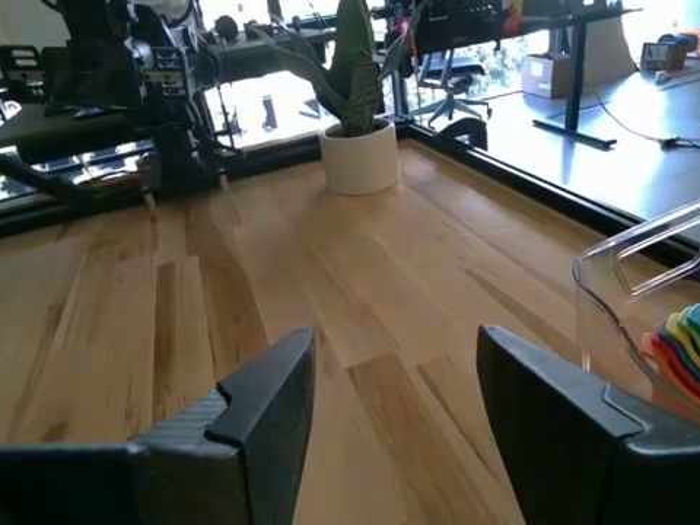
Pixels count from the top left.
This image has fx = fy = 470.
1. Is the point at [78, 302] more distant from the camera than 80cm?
no
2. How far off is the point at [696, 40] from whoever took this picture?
About 400.9cm.
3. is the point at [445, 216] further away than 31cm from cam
yes
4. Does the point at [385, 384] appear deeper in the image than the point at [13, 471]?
yes
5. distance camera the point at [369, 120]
The camera is 57.8cm from the point at [369, 120].
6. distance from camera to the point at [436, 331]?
Roughly 35.2cm.
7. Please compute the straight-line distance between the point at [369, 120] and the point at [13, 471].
That's roughly 57.8cm.
